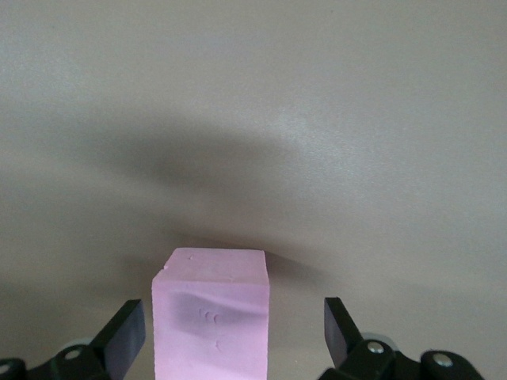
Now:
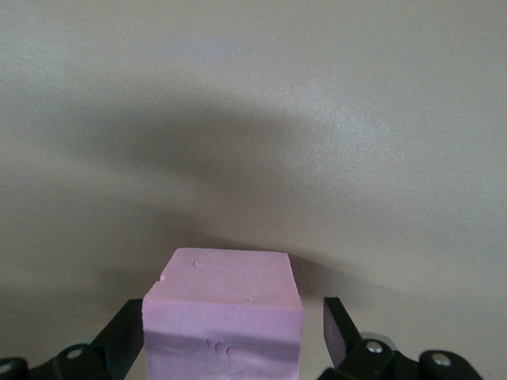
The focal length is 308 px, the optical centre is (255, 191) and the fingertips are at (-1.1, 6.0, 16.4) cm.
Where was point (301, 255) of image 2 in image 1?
[274, 252]
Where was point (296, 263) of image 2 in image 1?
[271, 258]
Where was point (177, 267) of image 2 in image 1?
[176, 261]
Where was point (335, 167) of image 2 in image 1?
[300, 182]
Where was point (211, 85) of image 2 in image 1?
[199, 110]
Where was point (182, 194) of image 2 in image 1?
[178, 203]
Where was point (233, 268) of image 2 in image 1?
[219, 261]
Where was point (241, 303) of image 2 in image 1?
[224, 282]
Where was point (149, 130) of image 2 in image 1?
[147, 149]
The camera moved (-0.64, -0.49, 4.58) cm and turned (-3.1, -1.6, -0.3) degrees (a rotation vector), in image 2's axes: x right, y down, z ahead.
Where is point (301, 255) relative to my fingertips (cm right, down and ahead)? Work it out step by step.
Match in image 1: (274, 252)
Lens distortion: small
Corrected for the turn = (274, 252) rotated by (3.1, 1.6, 0.3) degrees = (282, 235)
Shift in y = 235 - 255 = -20 px
Pixels from centre = 235 - 191 = 44 px
Depth = (focal length * move down - pixels from centre * move ahead) / shift = (308 * (-0.49) - 44 * 4.58) / (-20) = (-150.92 - 201.52) / (-20) = -352.44 / (-20) = 17.6 cm
Right of the camera = (x - centre x) * depth / focal length = (301 - 255) * 17.6 / 308 = 2.6 cm
Down from the camera = (y - centre y) * depth / focal length = (255 - 191) * 17.6 / 308 = 3.7 cm
Offset = (right, down, depth) - fingertips = (2.6, 3.7, 17.6) - (-1.1, 6.0, 16.4) = (3.7, -2.3, 1.2) cm
Between the fingers? no
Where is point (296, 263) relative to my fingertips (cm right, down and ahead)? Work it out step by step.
Match in image 1: (271, 258)
Lens distortion: small
Corrected for the turn = (271, 258) rotated by (3.1, 1.6, 0.3) degrees = (279, 241)
Shift in y = 241 - 263 = -22 px
Pixels from centre = 241 - 191 = 50 px
Depth = (focal length * move down - pixels from centre * move ahead) / shift = (308 * (-0.49) - 50 * 4.58) / (-22) = (-150.92 - 229) / (-22) = -379.92 / (-22) = 17.3 cm
Right of the camera = (x - centre x) * depth / focal length = (296 - 255) * 17.3 / 308 = 2.3 cm
Down from the camera = (y - centre y) * depth / focal length = (263 - 191) * 17.3 / 308 = 4.0 cm
Offset = (right, down, depth) - fingertips = (2.3, 4.0, 17.3) - (-1.1, 6.0, 16.4) = (3.4, -2.0, 0.9) cm
Between the fingers? maybe
